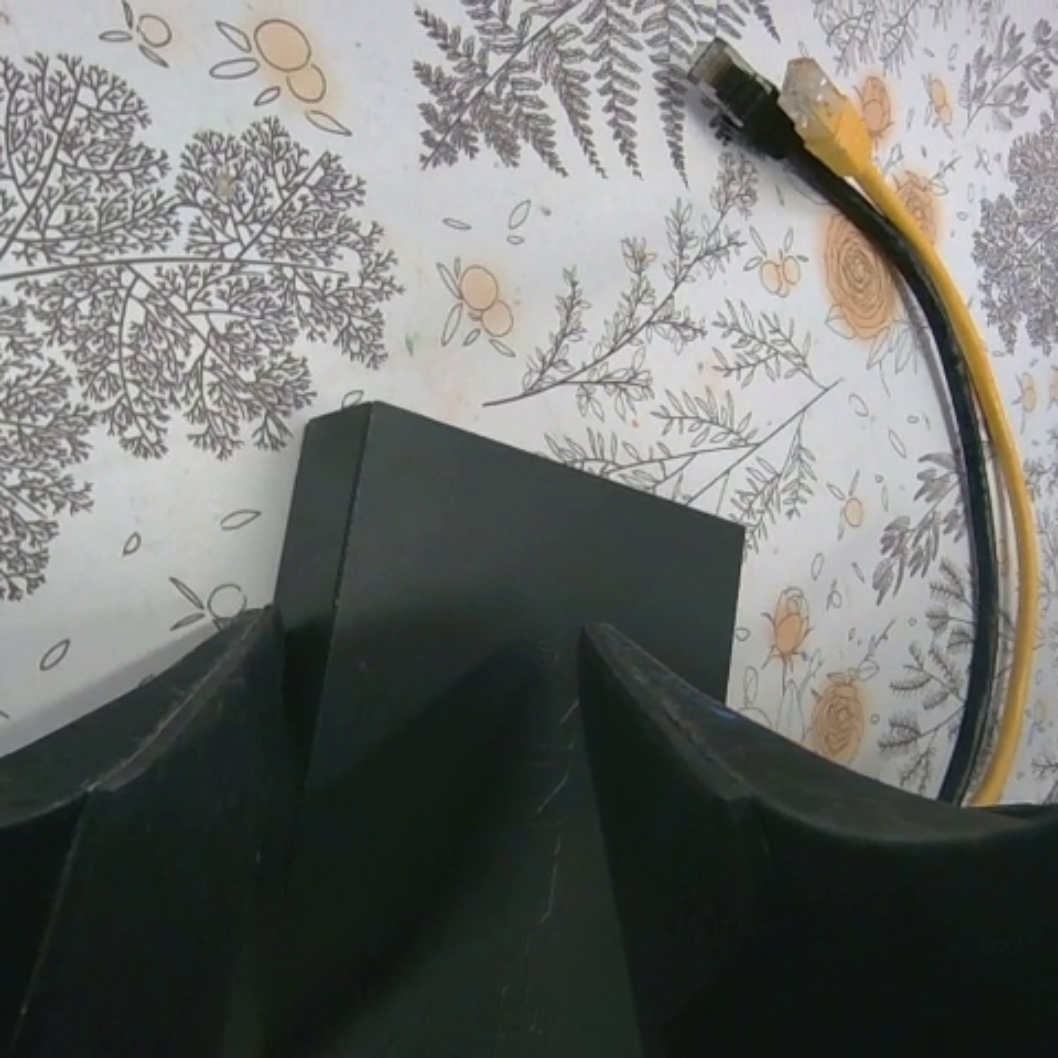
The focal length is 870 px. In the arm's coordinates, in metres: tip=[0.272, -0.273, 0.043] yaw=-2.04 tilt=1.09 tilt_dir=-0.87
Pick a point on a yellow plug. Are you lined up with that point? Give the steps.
Yellow plug: at (834, 131)
Spot straight below the gripper: (433, 641)
Error right in the picture ≈ 0.129 m
Error up in the picture ≈ 0.134 m
Picture right, in the arm's axes = (cos(yaw), sin(yaw)) = (cos(-2.04), sin(-2.04)) = (-0.452, -0.892)
Picture up, in the arm's axes = (-sin(yaw), cos(yaw)) = (0.892, -0.452)
Move = error right × picture right + error up × picture up = 0.129 × (-0.452, -0.892) + 0.134 × (0.892, -0.452) = (0.061, -0.176) m
Target = tip + move = (0.272, -0.273) + (0.061, -0.176) = (0.333, -0.449) m
Distance to move = √(0.061² + (-0.176)²) = 0.186 m
Lined up (within 0.02 m)? 0.186 ≥ 0.02, so no
